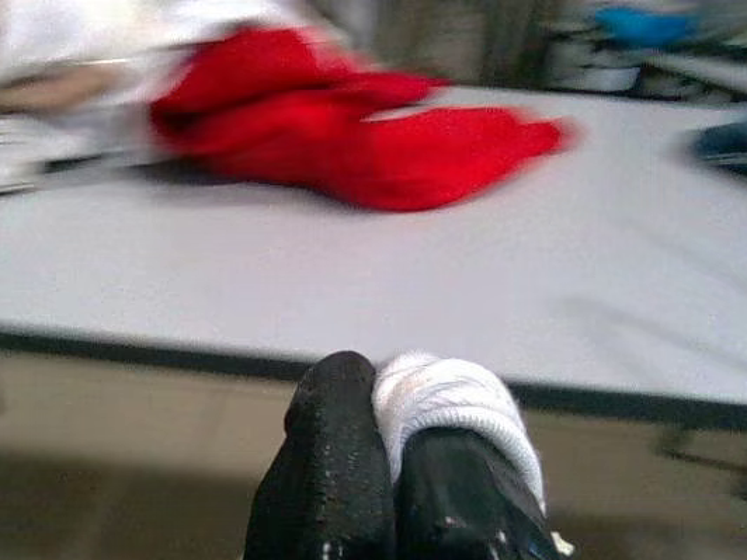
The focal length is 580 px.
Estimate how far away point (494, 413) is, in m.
0.071
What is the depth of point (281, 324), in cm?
28.8
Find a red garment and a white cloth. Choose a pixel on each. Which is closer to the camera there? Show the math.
Red garment: at (271, 105), depth ≈ 39.2 cm
White cloth: at (424, 392), depth ≈ 7.3 cm
Compare the depths: 7.3 < 39.2
Closer: white cloth
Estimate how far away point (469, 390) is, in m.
0.073
